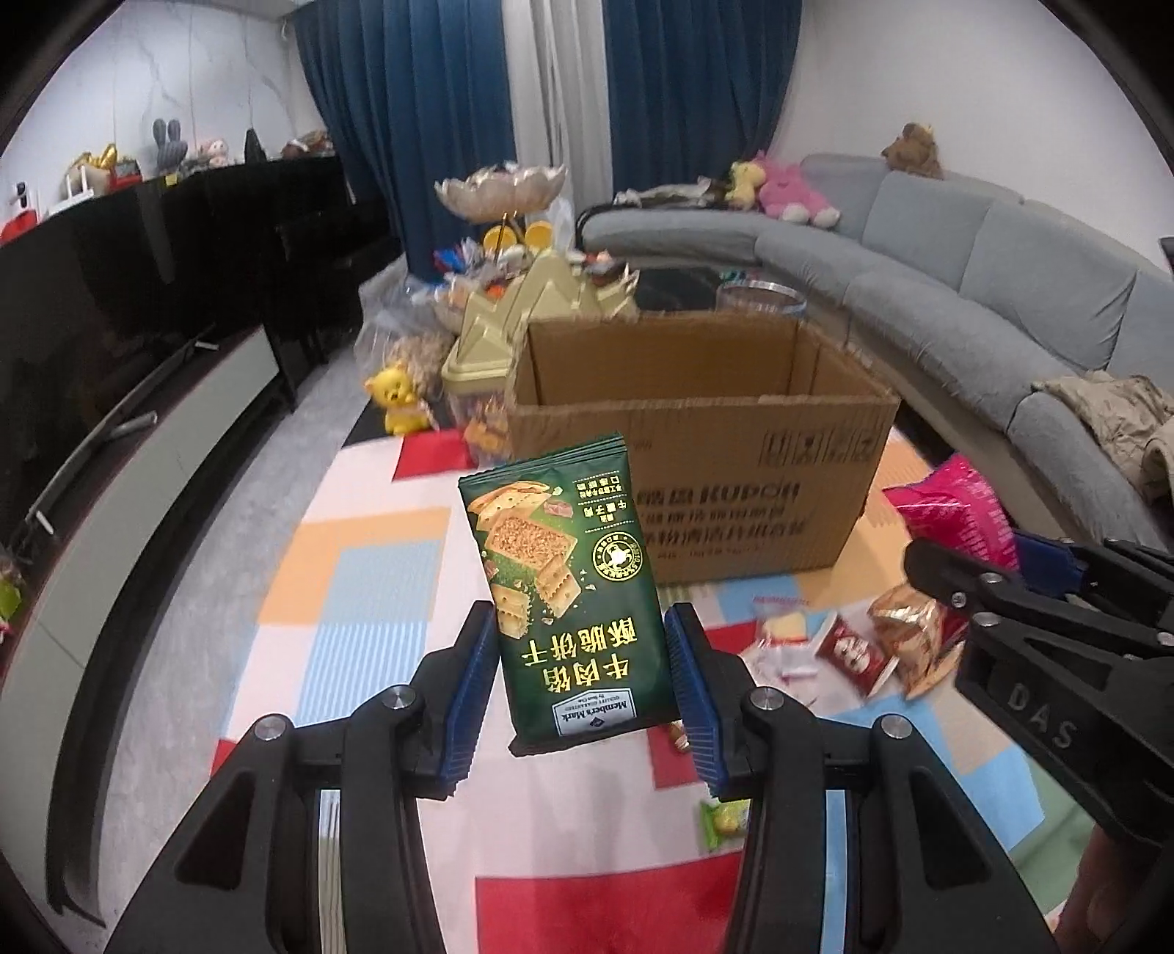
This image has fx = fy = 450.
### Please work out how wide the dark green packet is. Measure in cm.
The real-world width of the dark green packet is close to 4.2 centimeters.

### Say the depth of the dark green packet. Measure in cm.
The distance from the camera to the dark green packet is 12.4 centimeters.

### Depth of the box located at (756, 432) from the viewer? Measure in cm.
The scene depth at the box located at (756, 432) is 22.5 centimeters.

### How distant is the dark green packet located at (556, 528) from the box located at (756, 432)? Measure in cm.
The estimated distance from the dark green packet located at (556, 528) to the box located at (756, 432) is 14.8 centimeters.

